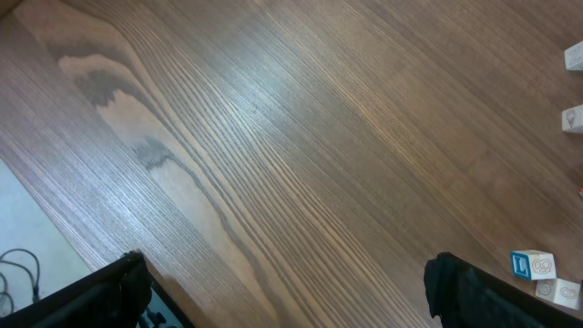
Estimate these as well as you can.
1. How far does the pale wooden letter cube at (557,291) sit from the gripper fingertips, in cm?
43.4 cm.
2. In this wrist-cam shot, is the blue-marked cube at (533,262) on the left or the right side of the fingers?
Right.
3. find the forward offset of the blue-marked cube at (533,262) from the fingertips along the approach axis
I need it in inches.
7.9 in.
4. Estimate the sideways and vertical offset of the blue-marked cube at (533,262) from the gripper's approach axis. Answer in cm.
Right 29.7 cm, then down 19.4 cm.
